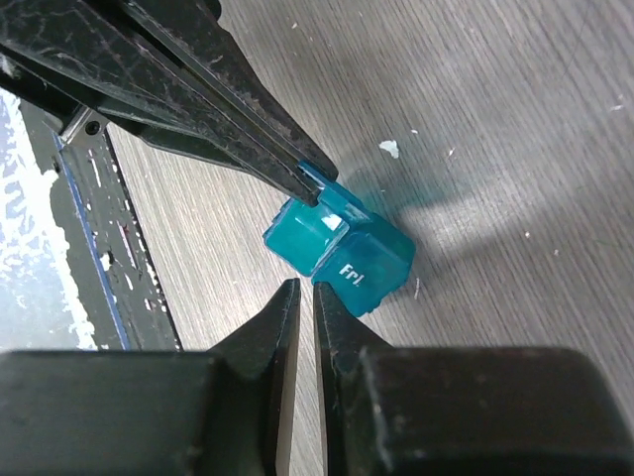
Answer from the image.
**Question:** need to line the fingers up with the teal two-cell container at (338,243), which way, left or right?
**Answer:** right

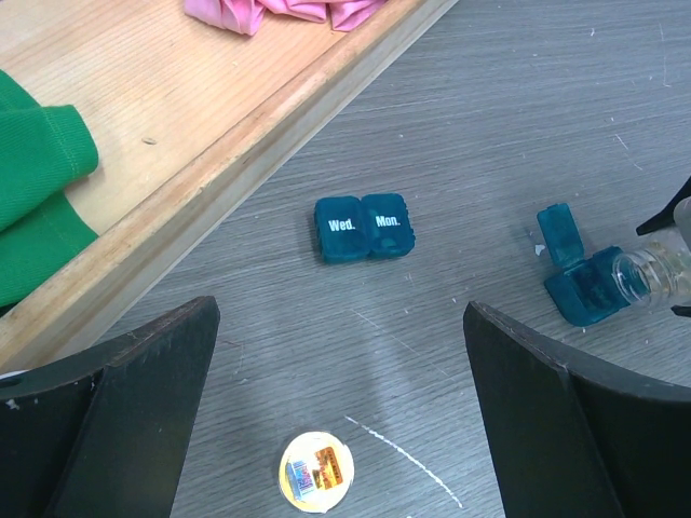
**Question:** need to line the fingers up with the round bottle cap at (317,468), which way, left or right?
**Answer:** left

